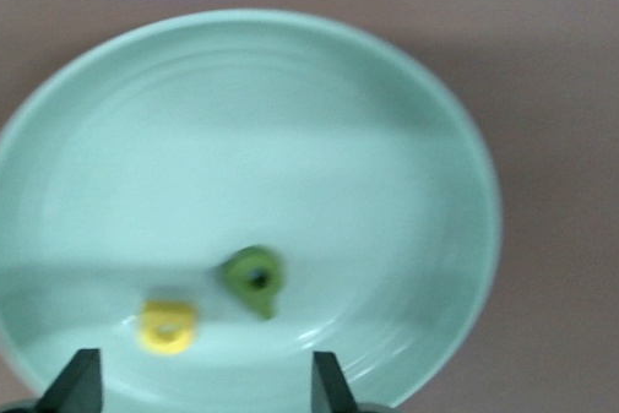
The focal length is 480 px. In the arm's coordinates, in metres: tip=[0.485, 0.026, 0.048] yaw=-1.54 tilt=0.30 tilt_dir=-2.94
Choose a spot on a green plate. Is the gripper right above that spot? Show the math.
Green plate: at (211, 135)
Spot straight below the gripper: (208, 290)
Error right in the image ≈ 0.004 m
Error up in the image ≈ 0.071 m
Image right, in the arm's axes = (cos(yaw), sin(yaw)) = (cos(-1.54), sin(-1.54)) = (0.031, -1.000)
Image up, in the arm's axes = (-sin(yaw), cos(yaw)) = (1.000, 0.031)
Move = error right * image right + error up * image up = 0.004 * (0.031, -1.000) + 0.071 * (1.000, 0.031) = (0.071, -0.002) m
New position = tip + move = (0.485, 0.026) + (0.071, -0.002) = (0.556, 0.024) m
Length of the move = sqrt(0.071^2 + (-0.002)^2) = 0.071 m
Lined up (within 0.02 m)? 0.071 >= 0.02, so no
